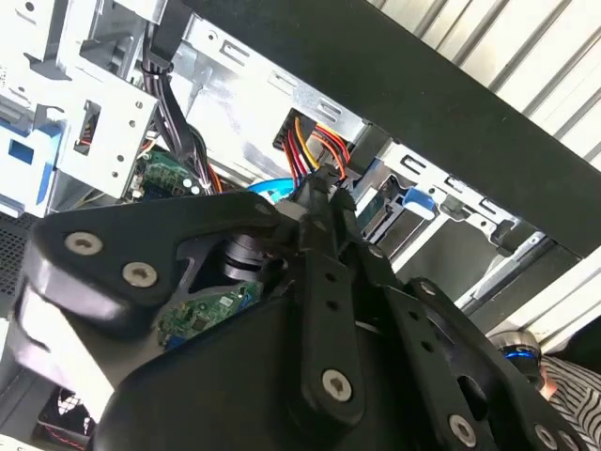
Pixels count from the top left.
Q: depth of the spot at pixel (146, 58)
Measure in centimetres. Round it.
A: Roughly 18 cm.
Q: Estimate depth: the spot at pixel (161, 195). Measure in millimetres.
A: About 350 mm.
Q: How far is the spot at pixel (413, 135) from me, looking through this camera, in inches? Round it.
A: 6 in or so.
